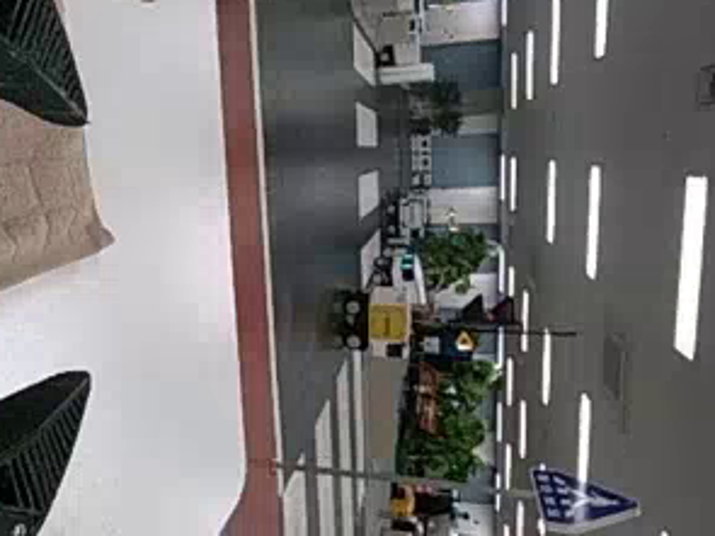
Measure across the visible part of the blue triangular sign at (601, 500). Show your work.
Real span ≈ 50.6 cm
Edge pixels: (539, 500), (636, 500)
Apparent span = 636 - 539 = 97 px
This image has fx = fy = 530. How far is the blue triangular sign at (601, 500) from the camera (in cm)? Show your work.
Depth = focal length × real span / apparent span = 530 × 50.6 / 97 = 276.5 cm
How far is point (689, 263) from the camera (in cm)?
355.2
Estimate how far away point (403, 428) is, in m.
11.023
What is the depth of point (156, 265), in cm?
47.1
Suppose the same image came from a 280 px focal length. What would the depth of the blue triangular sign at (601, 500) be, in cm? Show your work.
Depth = focal length × real span / apparent span = 280 × 50.6 / 97 = 146.1 cm
